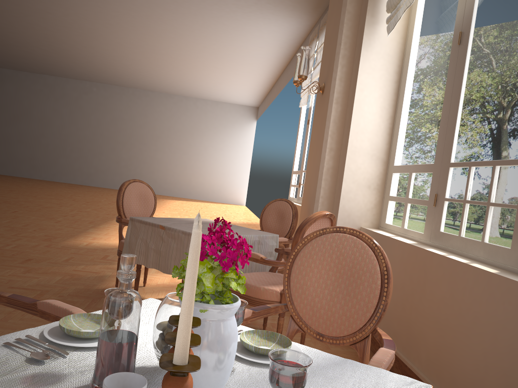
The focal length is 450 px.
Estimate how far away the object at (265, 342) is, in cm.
99.8
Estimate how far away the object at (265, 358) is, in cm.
99.8
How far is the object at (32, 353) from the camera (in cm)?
82.9
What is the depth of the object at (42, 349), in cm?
85.2
